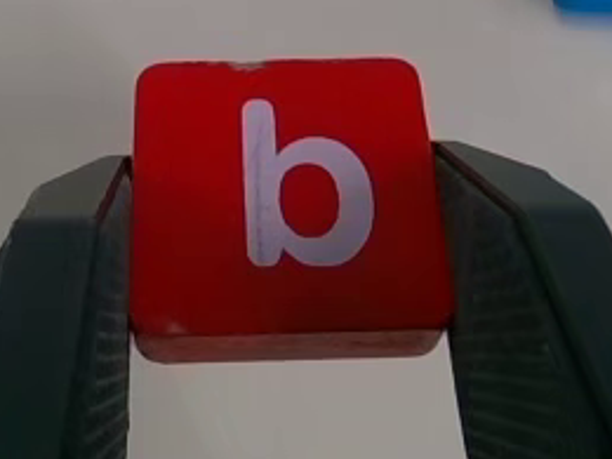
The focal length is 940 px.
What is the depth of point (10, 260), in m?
0.073
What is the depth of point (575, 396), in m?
0.063
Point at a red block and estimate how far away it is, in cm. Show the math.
Position in the image: (285, 210)
Edge pixels: (285, 61), (293, 355)
Size in pixels = √((293 - 285)² + (355 - 61)²) = 294 px
Real size ≈ 3.3 cm
Distance = focal length · real size / size in pixels = 940 · 3.3 / 294 = 10.6 cm
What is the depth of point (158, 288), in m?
0.094
